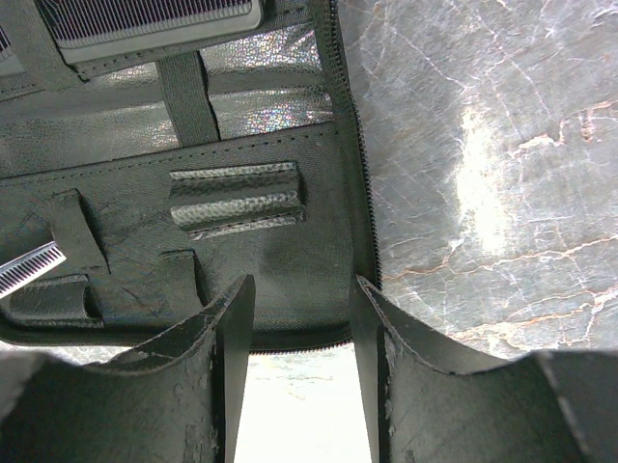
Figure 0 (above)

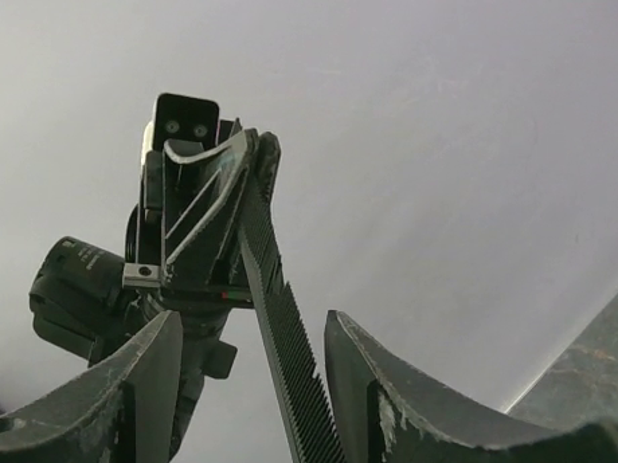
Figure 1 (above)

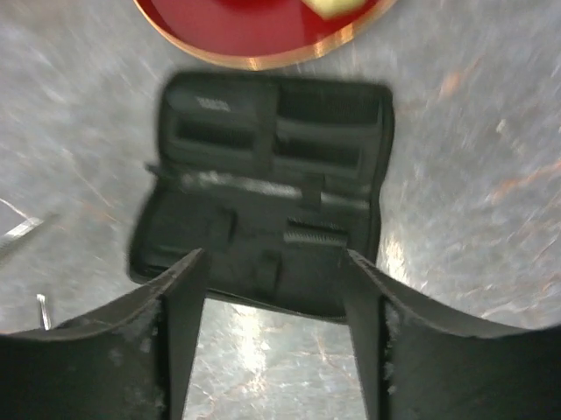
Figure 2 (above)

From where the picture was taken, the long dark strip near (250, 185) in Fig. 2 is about 32.1 centimetres away.
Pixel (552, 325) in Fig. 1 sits 76.3 centimetres from the camera.
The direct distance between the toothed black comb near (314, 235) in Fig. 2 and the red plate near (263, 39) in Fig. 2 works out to 19.1 centimetres.
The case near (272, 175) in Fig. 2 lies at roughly 31.7 centimetres from the camera.
